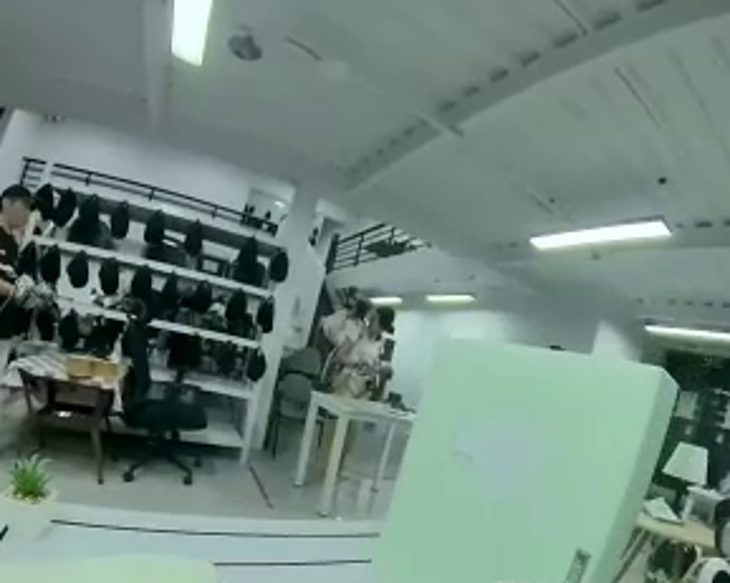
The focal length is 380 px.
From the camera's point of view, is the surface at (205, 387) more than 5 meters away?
No.
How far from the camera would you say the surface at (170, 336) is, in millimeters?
Close to 2844 millimeters.
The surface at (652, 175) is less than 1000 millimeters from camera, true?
No.
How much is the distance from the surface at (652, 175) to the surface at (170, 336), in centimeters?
Best guess: 382.0 centimeters.
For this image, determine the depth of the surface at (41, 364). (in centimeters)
Close to 180.8 centimeters.
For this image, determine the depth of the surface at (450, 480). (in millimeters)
Estimated at 335 millimeters.
